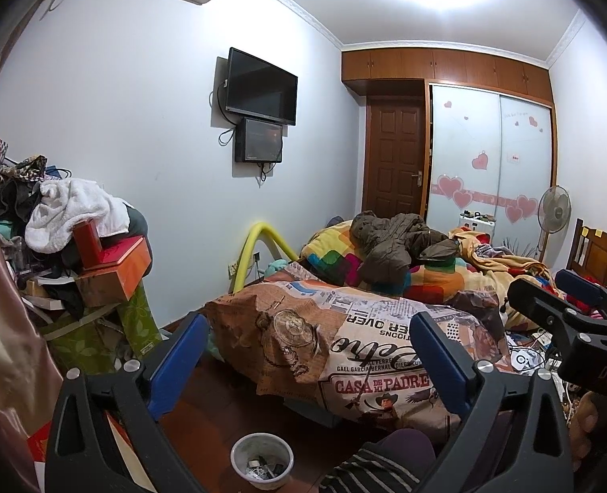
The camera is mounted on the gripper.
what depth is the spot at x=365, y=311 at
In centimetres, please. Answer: That's 79.5 cm.
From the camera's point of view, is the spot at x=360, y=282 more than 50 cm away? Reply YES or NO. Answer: YES
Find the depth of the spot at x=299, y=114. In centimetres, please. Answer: I'd say 189.8 cm.
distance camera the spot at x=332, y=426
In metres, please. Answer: Its depth is about 0.771 m.
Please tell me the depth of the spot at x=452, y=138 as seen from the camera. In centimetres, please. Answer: It's about 201.5 cm away.
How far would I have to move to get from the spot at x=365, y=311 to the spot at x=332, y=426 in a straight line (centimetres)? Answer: It comes to 50.0 cm.
